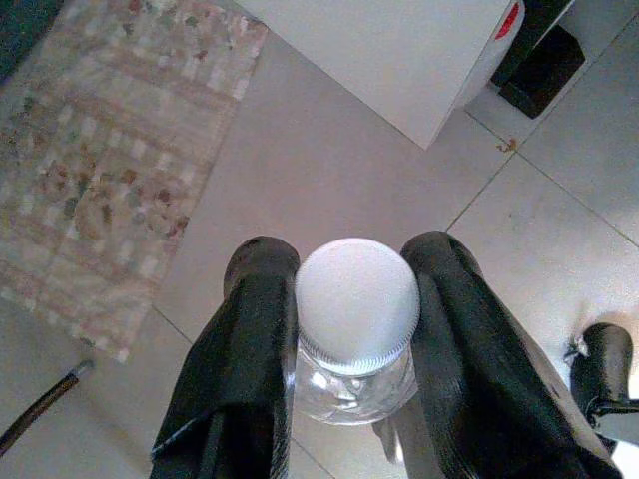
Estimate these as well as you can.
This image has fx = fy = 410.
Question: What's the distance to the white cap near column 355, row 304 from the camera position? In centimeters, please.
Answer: I'd say 8.2 centimeters.

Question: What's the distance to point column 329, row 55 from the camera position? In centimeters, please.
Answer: It's about 55.6 centimeters away.

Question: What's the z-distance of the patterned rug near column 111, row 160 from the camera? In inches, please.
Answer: Roughly 27.3 inches from the viewpoint.

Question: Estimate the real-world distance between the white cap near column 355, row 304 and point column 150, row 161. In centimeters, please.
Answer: They're about 68.8 centimeters apart.

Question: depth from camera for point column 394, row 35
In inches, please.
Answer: Looks like 14.8 inches.

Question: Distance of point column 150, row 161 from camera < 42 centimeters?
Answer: No

